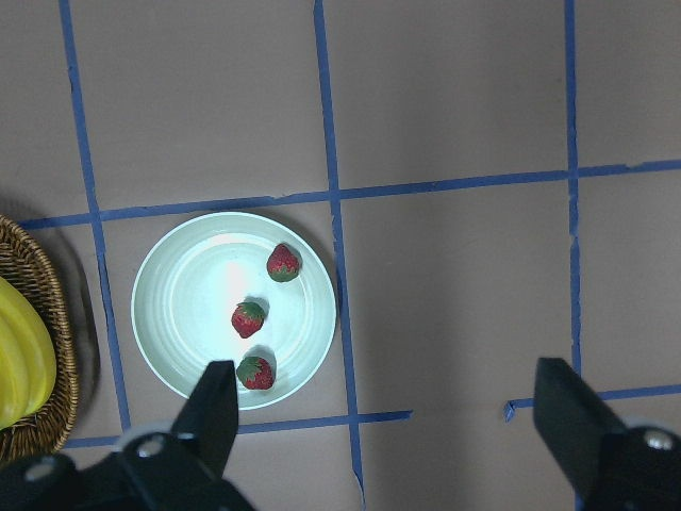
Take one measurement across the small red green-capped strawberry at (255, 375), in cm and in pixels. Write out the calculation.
True size ≈ 3.1 cm
Edge pixels: (255, 357), (255, 389)
Size in the image = 389 - 357 = 32 px
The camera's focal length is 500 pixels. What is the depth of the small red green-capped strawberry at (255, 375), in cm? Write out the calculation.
Distance = focal length × true size / size in the image = 500 × 3.1 / 32 = 48.4 cm
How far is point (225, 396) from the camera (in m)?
0.130
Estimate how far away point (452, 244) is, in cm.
50.3
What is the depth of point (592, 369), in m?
0.524
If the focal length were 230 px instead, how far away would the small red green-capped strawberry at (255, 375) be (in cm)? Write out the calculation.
Distance = focal length × true size / size in the image = 230 × 3.1 / 32 = 22.3 cm
